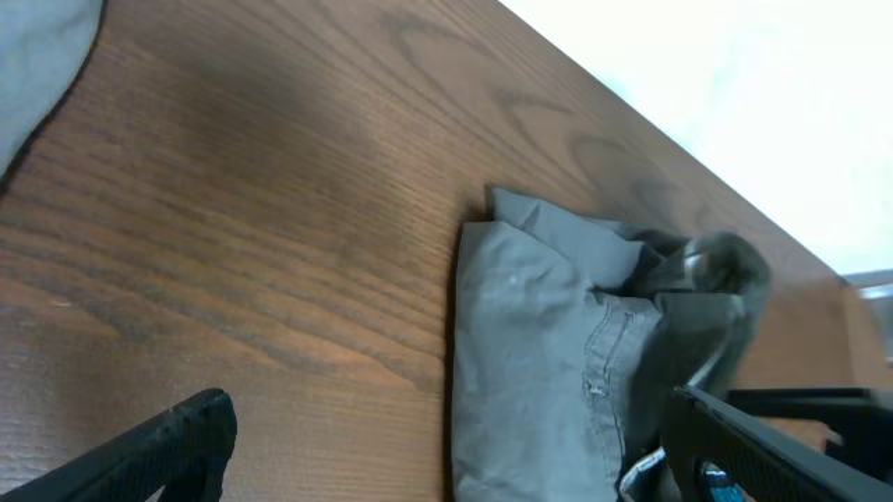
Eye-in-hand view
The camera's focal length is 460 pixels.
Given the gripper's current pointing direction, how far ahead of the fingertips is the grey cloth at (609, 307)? Approx. 25.8cm
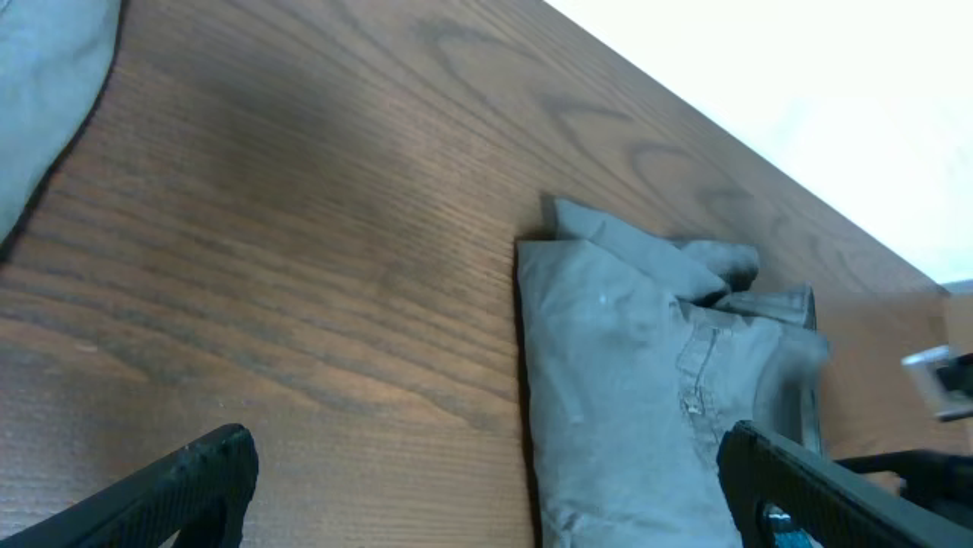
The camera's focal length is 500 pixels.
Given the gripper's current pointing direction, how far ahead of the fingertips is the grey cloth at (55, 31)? Approx. 15.4cm
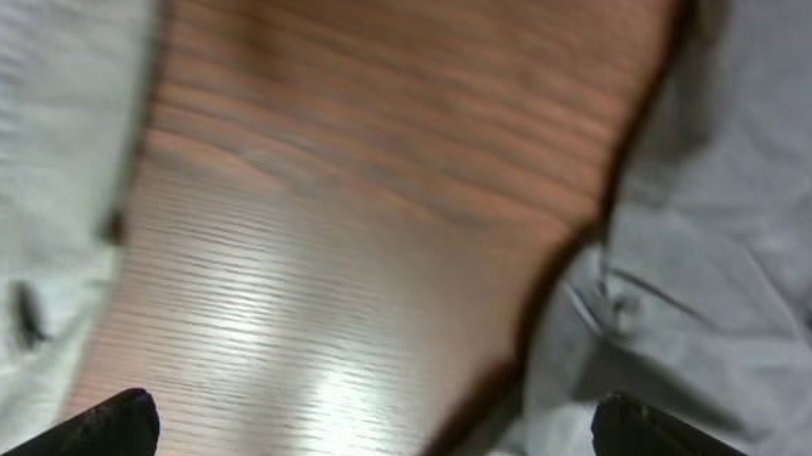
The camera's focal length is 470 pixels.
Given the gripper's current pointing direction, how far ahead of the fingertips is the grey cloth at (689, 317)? Approx. 12.5cm
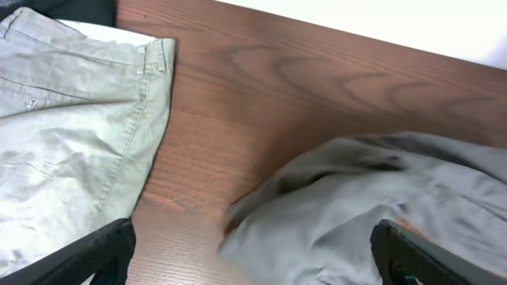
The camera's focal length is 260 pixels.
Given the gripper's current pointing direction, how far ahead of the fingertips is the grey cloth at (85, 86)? Approx. 28.2cm
